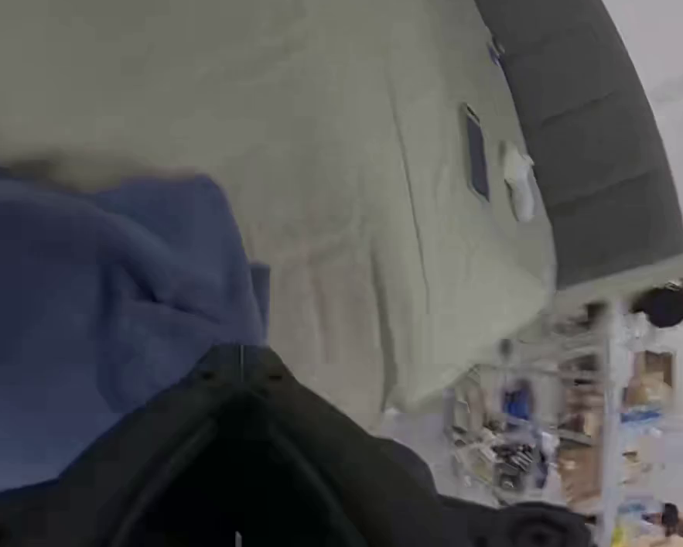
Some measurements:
**Question:** The surface at (471, 297) is how far from the camera? No need to be exact.
**Answer:** 523 mm

**Question:** How far does the surface at (574, 152) lie from the point of view of this shot? No need to be exact.
**Answer:** 775 mm

**Question:** how far away is the surface at (405, 196) from the camera in this shot
No need to be exact.
**Answer:** 416 mm

**Question:** Quick one: the surface at (457, 349) or the surface at (487, 91), which is farther out from the camera?
**Answer:** the surface at (487, 91)

**Question:** How far back from the lens is the surface at (277, 90)? No need to be exact.
**Answer:** 281 mm

**Question:** From where this photo was taken, how far away is the surface at (498, 99)? No need to be exact.
**Answer:** 765 mm

**Question:** how far is it the surface at (574, 152) to the surface at (405, 196)
No need to be exact.
**Answer:** 555 mm

